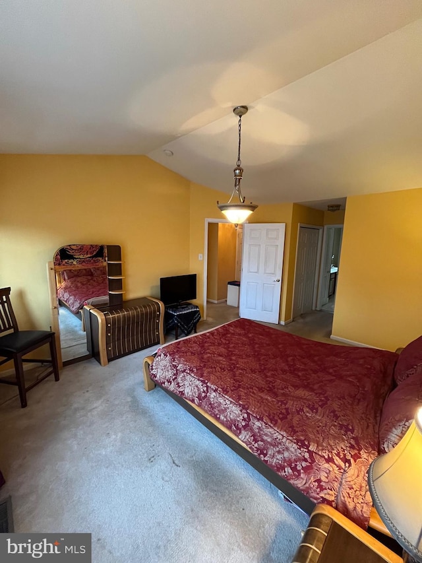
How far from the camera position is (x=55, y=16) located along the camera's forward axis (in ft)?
3.42

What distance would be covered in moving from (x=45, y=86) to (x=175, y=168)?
2648mm

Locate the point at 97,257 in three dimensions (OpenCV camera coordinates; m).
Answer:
(-1.58, -0.34, 3.47)

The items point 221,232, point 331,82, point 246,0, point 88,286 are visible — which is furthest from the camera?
point 221,232

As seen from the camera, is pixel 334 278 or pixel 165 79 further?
pixel 334 278

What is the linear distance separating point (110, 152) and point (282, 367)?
3.36 meters

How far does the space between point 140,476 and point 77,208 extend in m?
3.06

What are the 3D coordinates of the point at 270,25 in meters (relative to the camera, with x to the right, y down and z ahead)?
(0.30, -1.32, 1.28)

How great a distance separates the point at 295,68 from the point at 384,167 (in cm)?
185

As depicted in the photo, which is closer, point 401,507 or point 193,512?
point 401,507

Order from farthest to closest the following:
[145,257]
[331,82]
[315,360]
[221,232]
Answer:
1. [221,232]
2. [145,257]
3. [315,360]
4. [331,82]

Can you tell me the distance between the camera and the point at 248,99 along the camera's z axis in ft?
6.88

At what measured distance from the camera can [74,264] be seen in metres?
3.25

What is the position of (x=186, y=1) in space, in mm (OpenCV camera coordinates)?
(-107, -1209, 1077)

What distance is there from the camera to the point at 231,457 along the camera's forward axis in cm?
195

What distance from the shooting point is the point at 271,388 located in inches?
72.4

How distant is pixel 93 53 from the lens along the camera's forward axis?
1307 millimetres

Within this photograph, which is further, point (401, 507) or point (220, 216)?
point (220, 216)

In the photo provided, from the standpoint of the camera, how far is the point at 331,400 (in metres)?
1.67

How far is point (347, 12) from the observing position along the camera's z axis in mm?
1265

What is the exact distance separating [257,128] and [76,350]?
11.5 feet

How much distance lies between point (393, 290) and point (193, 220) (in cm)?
339

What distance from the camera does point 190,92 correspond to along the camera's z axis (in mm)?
1874
